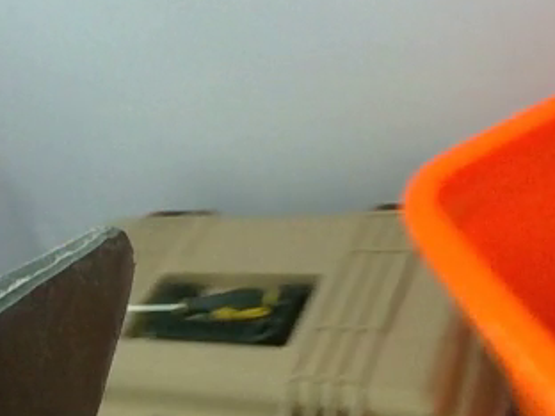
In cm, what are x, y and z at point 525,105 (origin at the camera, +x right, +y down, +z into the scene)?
(21.0, -8.6, 62.9)

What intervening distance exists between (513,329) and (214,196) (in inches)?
23.05

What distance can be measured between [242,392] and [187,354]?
6.8 cm

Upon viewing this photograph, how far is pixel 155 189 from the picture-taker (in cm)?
90.6

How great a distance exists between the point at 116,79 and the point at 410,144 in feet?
1.034

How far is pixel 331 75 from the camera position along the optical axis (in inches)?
27.39

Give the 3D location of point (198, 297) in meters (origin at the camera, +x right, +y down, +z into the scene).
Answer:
(-0.066, 0.076, 0.687)

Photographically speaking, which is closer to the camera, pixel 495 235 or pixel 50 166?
pixel 495 235

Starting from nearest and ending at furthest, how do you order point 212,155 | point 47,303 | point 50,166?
point 47,303 < point 212,155 < point 50,166

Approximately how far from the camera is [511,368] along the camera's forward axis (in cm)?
31.5

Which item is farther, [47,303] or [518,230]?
[518,230]

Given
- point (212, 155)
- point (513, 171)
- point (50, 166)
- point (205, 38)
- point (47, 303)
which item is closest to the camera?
point (47, 303)

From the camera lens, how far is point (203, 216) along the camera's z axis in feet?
2.572

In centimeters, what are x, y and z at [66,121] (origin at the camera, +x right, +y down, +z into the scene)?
(-23.2, -9.8, 89.3)

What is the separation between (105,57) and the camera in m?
0.802

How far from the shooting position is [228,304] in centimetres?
66.3

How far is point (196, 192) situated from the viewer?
34.80 inches

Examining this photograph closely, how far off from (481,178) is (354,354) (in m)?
0.196

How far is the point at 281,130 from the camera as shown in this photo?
2.514ft

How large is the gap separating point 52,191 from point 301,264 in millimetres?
444

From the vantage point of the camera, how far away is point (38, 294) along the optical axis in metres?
0.117

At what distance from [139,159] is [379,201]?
281mm

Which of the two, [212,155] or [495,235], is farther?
[212,155]
